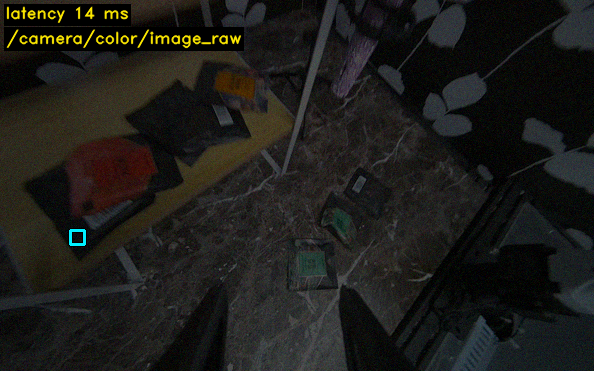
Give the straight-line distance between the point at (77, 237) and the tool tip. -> I estimate 20.7 centimetres.
